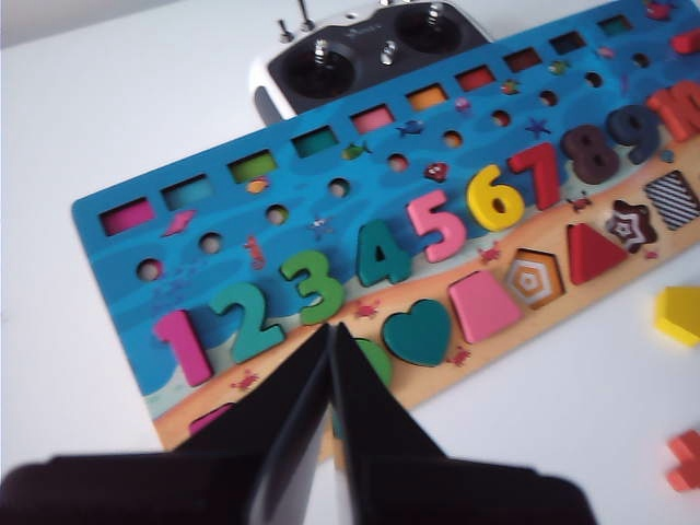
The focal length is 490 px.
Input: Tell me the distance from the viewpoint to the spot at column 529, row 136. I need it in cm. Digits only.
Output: 31.3
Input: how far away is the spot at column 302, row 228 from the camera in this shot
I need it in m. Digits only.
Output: 0.274
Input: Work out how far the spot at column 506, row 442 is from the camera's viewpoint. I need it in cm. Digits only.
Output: 25.5
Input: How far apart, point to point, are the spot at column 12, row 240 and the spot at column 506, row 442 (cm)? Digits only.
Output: 29.3
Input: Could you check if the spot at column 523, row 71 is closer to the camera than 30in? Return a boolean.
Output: True
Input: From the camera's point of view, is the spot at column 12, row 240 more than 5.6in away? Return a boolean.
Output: True
